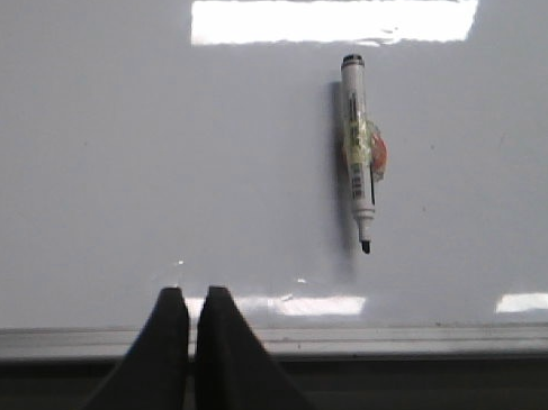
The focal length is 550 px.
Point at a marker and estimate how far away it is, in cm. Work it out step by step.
Location: (358, 142)
Edges: (349, 55), (367, 252)
Size in pixels = √((367 − 349)² + (252 − 55)²) = 198 px
Actual size ≈ 13.4 cm
Distance = focal length × actual size / size in pixels = 550 × 13.4 / 198 = 37.2 cm
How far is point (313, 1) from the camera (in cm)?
41.7
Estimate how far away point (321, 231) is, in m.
0.359
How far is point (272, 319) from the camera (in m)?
0.340
